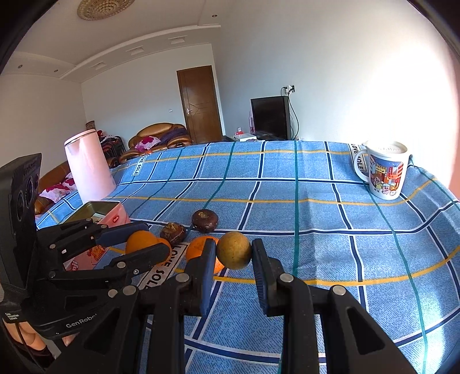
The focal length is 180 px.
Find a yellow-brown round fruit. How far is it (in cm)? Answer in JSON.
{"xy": [233, 252], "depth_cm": 11.0}
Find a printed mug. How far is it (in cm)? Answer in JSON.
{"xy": [382, 173], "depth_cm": 22.4}
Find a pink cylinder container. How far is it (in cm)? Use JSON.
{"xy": [95, 182], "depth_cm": 41.2}
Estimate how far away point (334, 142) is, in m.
0.364
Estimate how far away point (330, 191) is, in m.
0.296
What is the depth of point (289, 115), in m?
1.408
